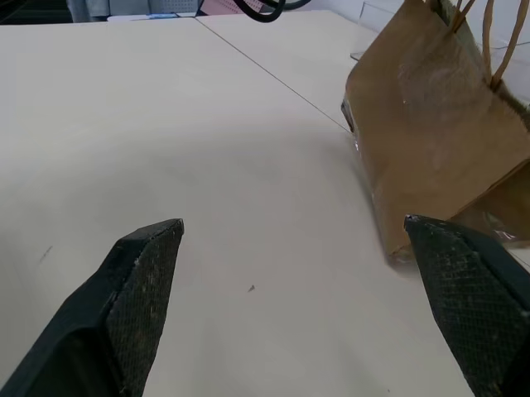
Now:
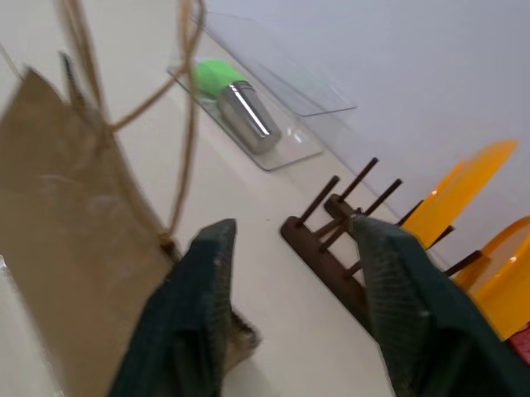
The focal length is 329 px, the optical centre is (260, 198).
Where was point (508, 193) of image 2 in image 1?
out of view
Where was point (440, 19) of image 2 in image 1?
out of view
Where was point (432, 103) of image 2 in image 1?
out of view
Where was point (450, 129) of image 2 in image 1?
out of view
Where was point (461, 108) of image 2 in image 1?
out of view
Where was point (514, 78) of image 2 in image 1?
out of view
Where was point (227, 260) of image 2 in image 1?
on the gripper
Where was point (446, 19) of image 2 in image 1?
out of view
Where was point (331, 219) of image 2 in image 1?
out of view
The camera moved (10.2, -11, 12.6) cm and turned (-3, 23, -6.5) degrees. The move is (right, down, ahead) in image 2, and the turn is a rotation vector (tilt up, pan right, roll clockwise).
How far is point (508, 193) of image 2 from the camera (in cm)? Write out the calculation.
Same point in image 1: out of view, so can't triangulate
Estimated depth ≈ 42.6 cm
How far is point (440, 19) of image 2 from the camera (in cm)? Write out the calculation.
Same point in image 1: out of view, so can't triangulate
Estimated depth ≈ 43.3 cm
